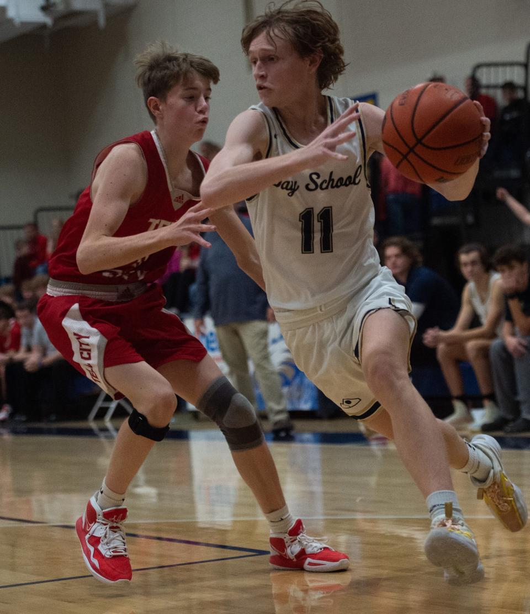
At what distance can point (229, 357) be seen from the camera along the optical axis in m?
8.39

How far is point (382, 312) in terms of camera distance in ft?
9.79

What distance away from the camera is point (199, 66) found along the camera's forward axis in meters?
3.50

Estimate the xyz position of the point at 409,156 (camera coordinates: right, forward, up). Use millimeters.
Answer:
(447, 2990, 464)

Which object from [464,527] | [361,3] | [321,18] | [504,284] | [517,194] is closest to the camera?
[464,527]

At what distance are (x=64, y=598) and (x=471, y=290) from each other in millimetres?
5581

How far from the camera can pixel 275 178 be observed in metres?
2.74

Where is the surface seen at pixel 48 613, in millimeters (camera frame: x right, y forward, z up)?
(-648, 2902, -917)

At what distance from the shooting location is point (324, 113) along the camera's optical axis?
328 cm

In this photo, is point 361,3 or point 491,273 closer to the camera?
point 491,273

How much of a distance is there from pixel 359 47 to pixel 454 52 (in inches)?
59.5

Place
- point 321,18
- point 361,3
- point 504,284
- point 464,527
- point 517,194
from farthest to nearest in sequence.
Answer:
point 361,3, point 517,194, point 504,284, point 321,18, point 464,527

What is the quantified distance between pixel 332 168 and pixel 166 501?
104 inches

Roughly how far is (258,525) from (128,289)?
139cm

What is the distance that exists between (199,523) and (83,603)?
1.40 metres

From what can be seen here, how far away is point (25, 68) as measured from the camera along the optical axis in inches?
711

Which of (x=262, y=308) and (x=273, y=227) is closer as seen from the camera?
(x=273, y=227)

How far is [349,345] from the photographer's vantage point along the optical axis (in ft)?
10.1

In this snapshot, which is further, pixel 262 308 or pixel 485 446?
pixel 262 308

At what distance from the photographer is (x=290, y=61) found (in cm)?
310

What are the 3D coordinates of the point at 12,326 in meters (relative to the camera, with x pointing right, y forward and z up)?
(-3.08, 11.87, -0.24)

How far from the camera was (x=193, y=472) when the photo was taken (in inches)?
251

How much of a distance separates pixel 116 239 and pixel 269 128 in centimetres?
61
